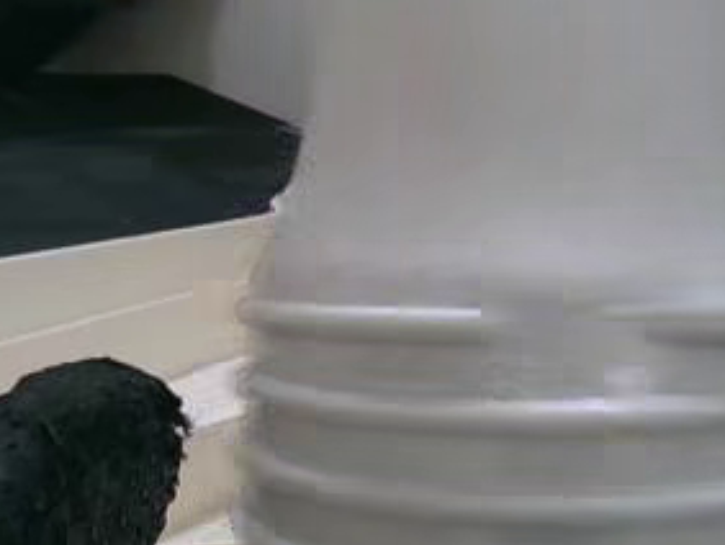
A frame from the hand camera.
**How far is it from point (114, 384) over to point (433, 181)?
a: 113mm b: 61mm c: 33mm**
c

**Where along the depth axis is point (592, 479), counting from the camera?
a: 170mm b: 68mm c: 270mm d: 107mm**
b

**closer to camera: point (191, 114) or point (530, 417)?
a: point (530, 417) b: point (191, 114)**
a

